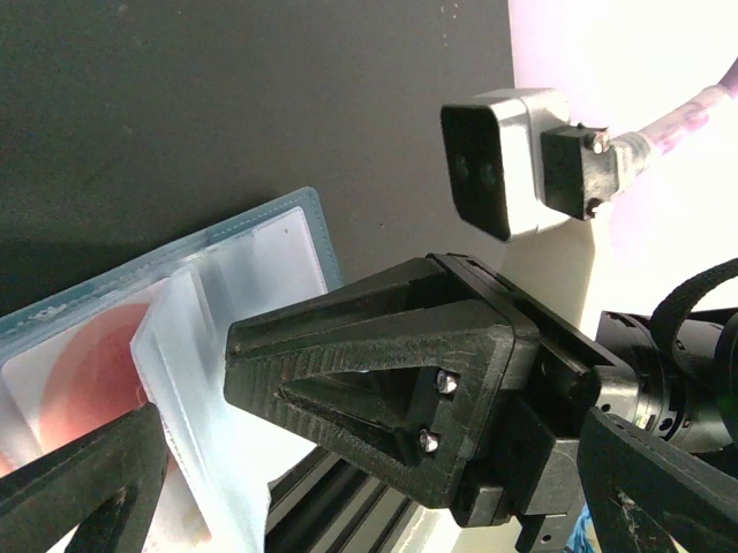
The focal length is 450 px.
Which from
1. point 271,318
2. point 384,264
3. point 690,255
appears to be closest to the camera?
point 271,318

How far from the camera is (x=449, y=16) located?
0.38 meters

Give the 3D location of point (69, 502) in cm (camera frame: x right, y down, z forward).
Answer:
(-4.5, 3.3, 6.7)

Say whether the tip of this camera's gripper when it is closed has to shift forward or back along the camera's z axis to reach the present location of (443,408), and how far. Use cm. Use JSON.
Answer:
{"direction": "forward", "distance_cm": 3.4}

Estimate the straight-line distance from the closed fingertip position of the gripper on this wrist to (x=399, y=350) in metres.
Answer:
0.03

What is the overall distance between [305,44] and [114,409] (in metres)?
0.18

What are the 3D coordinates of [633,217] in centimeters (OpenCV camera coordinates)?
(36.5, -8.7, 62.2)

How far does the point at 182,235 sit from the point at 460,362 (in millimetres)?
101

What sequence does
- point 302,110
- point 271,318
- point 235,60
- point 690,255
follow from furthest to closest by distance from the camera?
point 690,255 > point 302,110 > point 235,60 > point 271,318

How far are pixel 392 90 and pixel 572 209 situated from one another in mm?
203

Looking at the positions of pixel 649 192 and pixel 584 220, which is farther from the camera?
pixel 649 192

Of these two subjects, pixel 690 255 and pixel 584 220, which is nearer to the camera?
pixel 584 220

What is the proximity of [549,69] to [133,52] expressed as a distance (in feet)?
2.05

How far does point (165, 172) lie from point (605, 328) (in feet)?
0.53

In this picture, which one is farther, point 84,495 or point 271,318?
point 271,318

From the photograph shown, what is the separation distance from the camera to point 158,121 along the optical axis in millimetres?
147

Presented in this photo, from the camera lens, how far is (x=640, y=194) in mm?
612

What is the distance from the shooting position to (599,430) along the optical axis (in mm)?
87

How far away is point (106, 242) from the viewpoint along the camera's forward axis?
0.13 metres

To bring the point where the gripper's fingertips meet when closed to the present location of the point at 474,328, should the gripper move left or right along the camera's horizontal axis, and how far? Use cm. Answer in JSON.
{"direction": "right", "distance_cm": 2.7}

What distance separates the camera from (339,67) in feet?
0.79

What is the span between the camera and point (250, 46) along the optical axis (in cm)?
18.4

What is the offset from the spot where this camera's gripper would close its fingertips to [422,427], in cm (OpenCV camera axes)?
(1.5, 1.1, 4.0)

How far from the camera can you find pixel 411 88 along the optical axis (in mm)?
314

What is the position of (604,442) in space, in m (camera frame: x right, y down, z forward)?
(0.044, 0.031, 0.085)

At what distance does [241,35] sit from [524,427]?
176mm

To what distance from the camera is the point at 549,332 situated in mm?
136
